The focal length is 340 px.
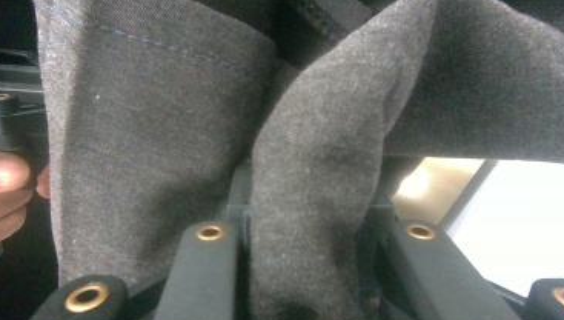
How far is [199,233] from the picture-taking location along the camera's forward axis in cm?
7.0

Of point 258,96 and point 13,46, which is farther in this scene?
point 13,46

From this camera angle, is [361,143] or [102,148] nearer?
[361,143]

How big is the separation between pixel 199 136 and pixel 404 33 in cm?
5.3

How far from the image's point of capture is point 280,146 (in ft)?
0.200

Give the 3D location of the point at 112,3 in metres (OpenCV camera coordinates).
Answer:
(-0.037, -0.034, 0.070)

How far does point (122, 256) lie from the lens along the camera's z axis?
94 millimetres

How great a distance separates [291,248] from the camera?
58 millimetres

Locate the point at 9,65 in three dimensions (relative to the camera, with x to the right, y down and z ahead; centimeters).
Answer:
(-13.5, -4.7, 15.7)

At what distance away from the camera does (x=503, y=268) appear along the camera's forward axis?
208 millimetres

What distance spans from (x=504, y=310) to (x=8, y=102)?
0.505ft

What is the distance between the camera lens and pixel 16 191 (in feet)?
0.529

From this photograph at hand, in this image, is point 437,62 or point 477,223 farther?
point 477,223

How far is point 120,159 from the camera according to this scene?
0.084 meters

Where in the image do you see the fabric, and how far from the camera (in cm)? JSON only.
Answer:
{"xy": [309, 225], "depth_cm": 5.8}

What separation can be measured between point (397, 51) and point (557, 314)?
5.0 centimetres

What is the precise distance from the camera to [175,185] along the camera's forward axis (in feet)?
0.294
